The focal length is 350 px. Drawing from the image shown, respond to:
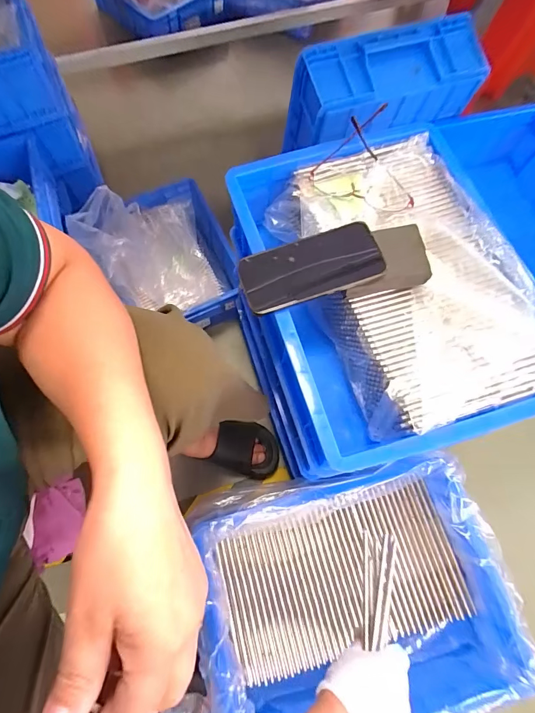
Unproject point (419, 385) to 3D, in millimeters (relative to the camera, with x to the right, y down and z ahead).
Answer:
(165, 32, 393)

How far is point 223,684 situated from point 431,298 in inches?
21.66

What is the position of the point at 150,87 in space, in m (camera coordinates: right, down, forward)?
(-0.404, -0.914, 1.204)

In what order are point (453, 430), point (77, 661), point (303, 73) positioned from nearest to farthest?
point (77, 661) → point (453, 430) → point (303, 73)

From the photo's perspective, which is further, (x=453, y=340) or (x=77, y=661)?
(x=453, y=340)

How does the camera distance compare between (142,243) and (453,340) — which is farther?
(142,243)

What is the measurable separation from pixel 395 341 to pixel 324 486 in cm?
24.4

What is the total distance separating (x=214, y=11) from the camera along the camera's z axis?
122.1 cm

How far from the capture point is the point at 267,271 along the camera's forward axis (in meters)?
0.44

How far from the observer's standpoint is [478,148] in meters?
0.75

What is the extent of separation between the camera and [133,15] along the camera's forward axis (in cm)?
108.6

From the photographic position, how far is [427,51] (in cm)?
62.9

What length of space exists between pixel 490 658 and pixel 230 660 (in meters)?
0.37

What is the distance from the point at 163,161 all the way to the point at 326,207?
96.9 centimetres

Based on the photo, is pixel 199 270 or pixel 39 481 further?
pixel 199 270

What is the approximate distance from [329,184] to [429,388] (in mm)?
296

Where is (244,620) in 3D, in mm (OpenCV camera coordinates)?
(-37, 404, 519)

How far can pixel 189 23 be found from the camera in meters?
1.10

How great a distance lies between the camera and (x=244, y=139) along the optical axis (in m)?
1.09

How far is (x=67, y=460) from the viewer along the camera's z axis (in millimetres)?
392

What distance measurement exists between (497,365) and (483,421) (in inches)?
2.84

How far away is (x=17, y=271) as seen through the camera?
0.773 feet

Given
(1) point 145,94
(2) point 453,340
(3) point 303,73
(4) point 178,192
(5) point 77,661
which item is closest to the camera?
(5) point 77,661
